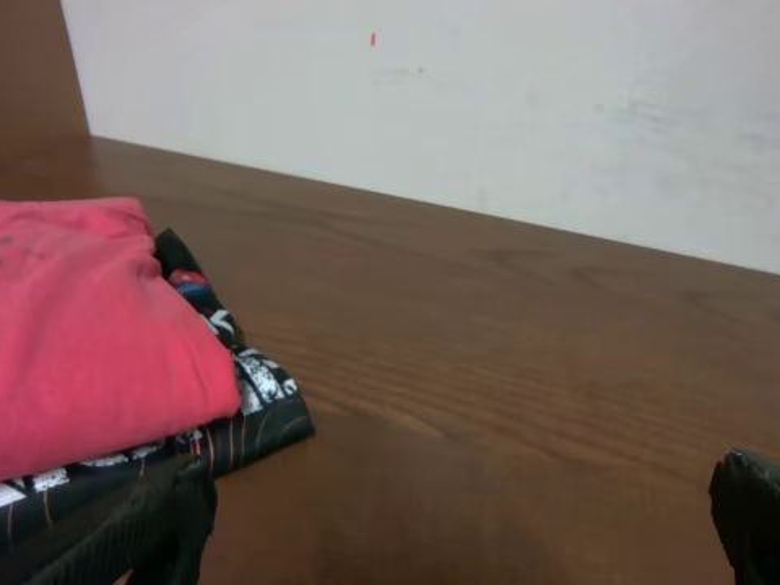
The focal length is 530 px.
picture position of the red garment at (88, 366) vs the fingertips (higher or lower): higher
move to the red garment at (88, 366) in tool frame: left by 165 millimetres, down by 58 millimetres and forward by 121 millimetres
